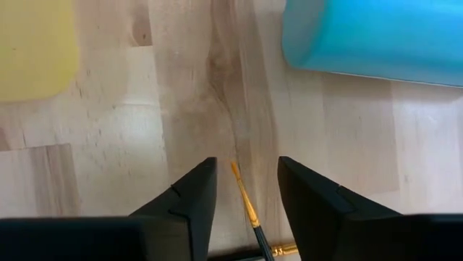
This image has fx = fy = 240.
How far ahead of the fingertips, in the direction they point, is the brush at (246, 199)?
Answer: 0.008 m
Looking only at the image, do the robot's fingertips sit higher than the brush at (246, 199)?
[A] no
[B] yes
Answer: B
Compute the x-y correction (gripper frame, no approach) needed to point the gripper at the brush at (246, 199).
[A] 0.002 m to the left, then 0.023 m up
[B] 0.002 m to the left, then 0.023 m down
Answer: B
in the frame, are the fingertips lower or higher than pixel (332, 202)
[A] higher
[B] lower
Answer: A
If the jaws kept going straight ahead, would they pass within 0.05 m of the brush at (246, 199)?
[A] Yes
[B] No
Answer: A
